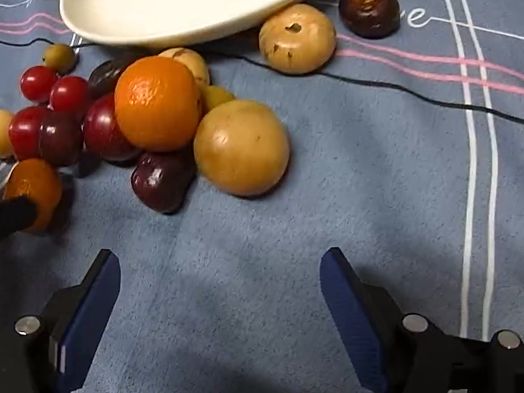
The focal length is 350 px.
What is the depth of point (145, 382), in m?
0.141
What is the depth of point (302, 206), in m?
0.164
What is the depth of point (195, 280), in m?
0.160
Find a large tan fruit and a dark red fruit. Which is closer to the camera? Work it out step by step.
Large tan fruit: at (241, 145), depth ≈ 15.5 cm
Dark red fruit: at (105, 140), depth ≈ 18.4 cm
Compare the depths: 15.5 < 18.4
Closer to the camera: large tan fruit
